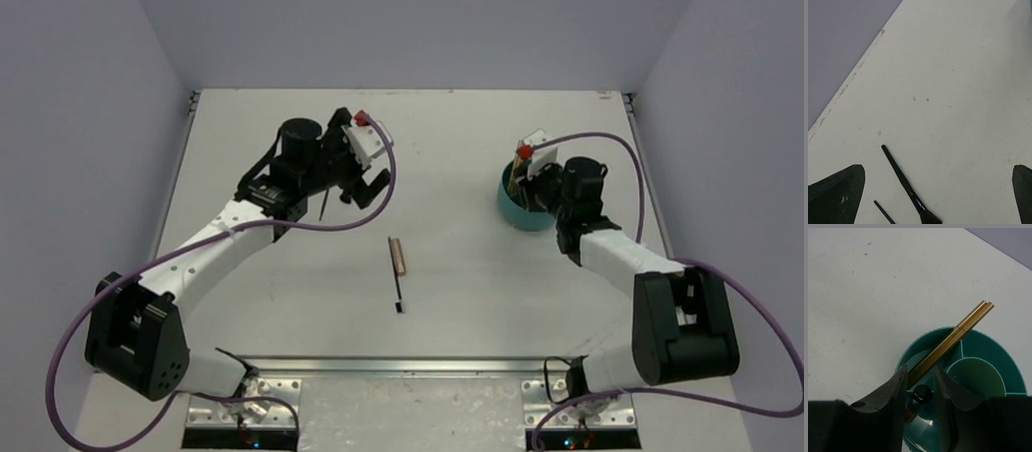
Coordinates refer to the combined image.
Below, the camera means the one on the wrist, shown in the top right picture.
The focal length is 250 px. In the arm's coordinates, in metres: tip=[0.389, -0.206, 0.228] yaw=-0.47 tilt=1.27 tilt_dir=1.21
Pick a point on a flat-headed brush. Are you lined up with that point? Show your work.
Flat-headed brush: at (909, 190)
Going straight down, the gripper lands at: (997, 208)
Error right in the image ≈ -0.135 m
Error up in the image ≈ 0.034 m
Image right, in the arm's axes = (cos(yaw), sin(yaw)) = (cos(-0.47), sin(-0.47)) = (0.892, -0.453)
Image up, in the arm's axes = (-sin(yaw), cos(yaw)) = (0.453, 0.892)
Move = error right · image right + error up · image up = -0.135 · (0.892, -0.453) + 0.034 · (0.453, 0.892) = (-0.105, 0.091) m
New position = tip + move = (0.389, -0.206) + (-0.105, 0.091) = (0.284, -0.115) m
Distance to move = √((-0.105)² + 0.091²) = 0.139 m
Lined up (within 0.02 m)? 0.139 ≥ 0.02, so no
